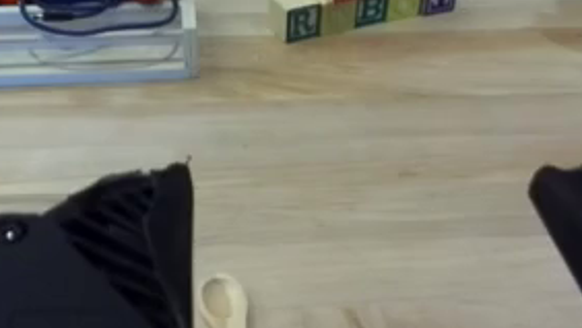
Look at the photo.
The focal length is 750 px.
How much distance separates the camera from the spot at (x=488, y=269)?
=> around 16.2 inches
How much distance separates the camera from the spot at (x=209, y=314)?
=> around 14.6 inches
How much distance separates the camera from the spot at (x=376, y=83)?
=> around 21.5 inches
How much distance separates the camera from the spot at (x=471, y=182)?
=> around 18.3 inches
